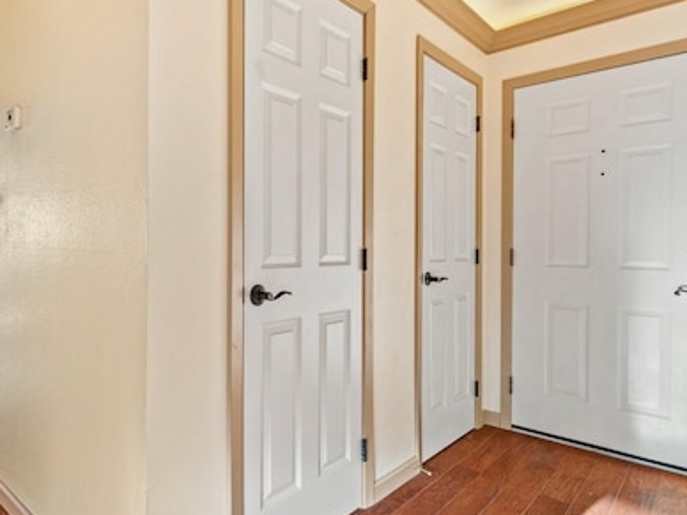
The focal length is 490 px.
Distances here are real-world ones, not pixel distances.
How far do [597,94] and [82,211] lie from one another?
2.71 m

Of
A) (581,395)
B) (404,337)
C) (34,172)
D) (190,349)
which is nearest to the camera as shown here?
(190,349)

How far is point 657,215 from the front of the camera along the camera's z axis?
8.82 feet

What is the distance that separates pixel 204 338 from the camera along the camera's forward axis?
1.43 m

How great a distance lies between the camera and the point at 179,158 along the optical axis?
134 centimetres

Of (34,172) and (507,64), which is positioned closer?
(34,172)

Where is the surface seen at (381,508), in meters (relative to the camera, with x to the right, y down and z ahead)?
(0.15, 1.07, 2.14)

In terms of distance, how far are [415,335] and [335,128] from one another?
1112 millimetres

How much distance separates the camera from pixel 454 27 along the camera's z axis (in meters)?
2.80

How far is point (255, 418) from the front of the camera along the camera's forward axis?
1.62 m

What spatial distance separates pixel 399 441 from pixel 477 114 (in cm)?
198

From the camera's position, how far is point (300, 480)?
1.80 meters

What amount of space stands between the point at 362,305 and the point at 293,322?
428mm

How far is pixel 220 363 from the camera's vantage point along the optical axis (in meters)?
1.48

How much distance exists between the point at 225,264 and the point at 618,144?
232cm

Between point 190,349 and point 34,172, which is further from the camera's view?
point 34,172

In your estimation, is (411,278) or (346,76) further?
(411,278)

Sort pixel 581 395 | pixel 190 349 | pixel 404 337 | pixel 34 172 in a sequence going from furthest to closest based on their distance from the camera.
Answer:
pixel 581 395 → pixel 404 337 → pixel 34 172 → pixel 190 349

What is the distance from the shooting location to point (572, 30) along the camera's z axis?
2921mm

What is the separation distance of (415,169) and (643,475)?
1.87 meters

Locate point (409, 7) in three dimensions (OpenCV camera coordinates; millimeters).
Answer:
(312, -1230, 2424)

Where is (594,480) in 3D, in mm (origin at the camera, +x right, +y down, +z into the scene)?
(1177, 1065, 2526)

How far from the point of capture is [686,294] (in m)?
2.63
